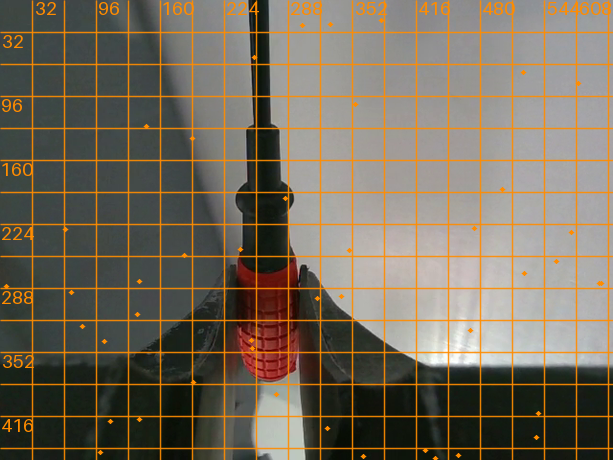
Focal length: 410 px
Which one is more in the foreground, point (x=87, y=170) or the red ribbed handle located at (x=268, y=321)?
The red ribbed handle located at (x=268, y=321).
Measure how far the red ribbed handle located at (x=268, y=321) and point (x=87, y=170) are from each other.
6.7 inches.
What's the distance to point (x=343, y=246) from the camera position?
9.9 inches.
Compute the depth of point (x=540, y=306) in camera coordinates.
8.0 inches.
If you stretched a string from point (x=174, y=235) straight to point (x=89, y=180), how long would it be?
2.7 inches.
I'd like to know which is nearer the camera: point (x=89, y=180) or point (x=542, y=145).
Point (x=542, y=145).
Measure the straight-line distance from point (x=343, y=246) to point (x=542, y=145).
4.6 inches.
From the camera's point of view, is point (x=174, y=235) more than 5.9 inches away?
Yes.
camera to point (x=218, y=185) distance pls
11.2 inches.
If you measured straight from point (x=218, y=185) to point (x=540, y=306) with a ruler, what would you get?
7.9 inches.
